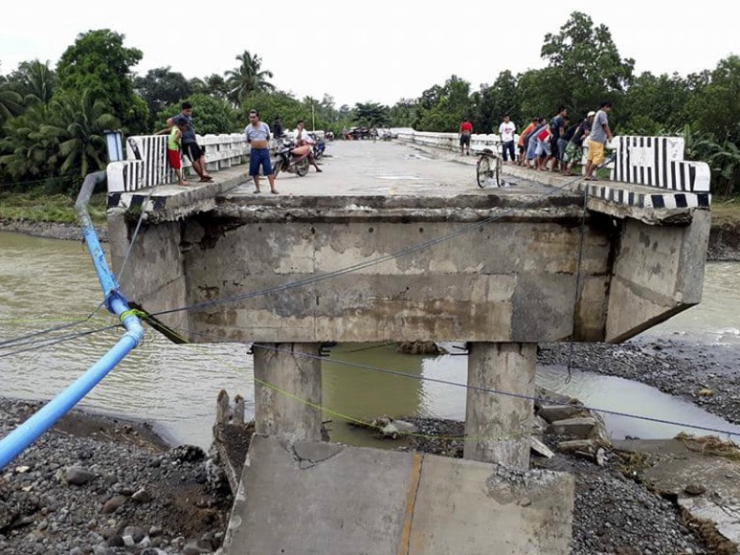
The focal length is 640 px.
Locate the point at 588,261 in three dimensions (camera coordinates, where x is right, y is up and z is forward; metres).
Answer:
(2.64, 0.19, 7.73)

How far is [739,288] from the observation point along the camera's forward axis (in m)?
23.4

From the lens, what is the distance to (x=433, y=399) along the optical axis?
14201mm

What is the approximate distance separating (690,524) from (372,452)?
4.56 m

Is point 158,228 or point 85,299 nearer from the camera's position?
point 158,228

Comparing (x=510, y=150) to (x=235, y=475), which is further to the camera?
(x=510, y=150)

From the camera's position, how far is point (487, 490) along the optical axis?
19.6ft

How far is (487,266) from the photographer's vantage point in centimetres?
760

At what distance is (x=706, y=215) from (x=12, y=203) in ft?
142

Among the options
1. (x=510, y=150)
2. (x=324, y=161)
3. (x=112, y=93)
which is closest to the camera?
(x=510, y=150)

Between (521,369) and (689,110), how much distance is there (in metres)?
31.1

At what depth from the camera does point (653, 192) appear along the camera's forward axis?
6.48 m

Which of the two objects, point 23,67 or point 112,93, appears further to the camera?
point 23,67

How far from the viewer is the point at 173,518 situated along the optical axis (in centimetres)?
803

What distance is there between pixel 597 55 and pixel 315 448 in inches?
1389

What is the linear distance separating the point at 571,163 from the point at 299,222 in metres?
4.82

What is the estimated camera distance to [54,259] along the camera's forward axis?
95.6ft

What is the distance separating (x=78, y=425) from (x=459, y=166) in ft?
33.8

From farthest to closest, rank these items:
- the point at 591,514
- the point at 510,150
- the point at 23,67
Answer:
the point at 23,67
the point at 510,150
the point at 591,514

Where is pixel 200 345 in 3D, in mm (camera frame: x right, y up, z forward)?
(-4651, -1879, 17419)

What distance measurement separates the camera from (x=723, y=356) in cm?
1651

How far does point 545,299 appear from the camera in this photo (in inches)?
305

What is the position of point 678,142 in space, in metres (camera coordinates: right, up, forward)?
(3.27, 1.44, 6.80)
